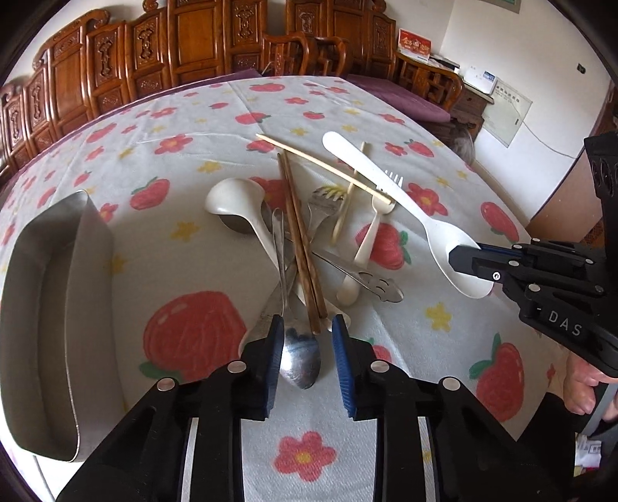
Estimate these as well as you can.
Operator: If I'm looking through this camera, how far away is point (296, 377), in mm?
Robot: Close to 127mm.
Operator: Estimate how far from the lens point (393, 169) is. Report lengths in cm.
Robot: I'd estimate 26.8cm.
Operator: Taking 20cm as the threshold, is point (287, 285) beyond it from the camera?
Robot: No
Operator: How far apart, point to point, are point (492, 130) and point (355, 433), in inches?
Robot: Looks like 73.5in.
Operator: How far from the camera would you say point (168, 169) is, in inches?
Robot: Somewhere near 8.9in.
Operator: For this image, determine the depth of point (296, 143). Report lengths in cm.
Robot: Depth: 27.3cm.
